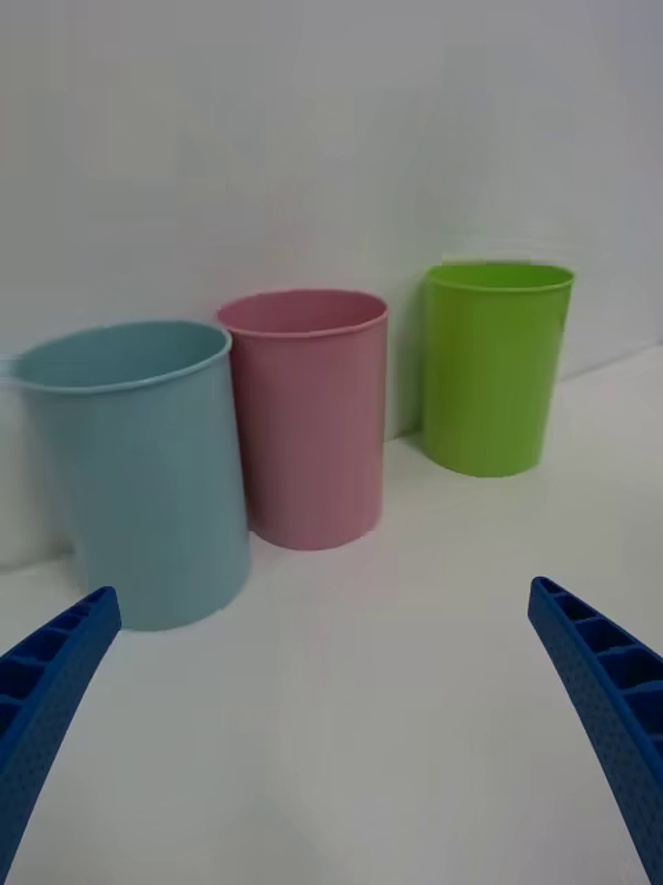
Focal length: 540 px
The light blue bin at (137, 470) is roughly 149 millimetres across.
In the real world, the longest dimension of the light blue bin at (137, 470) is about 265 millimetres.
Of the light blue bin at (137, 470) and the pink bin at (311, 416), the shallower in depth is the light blue bin.
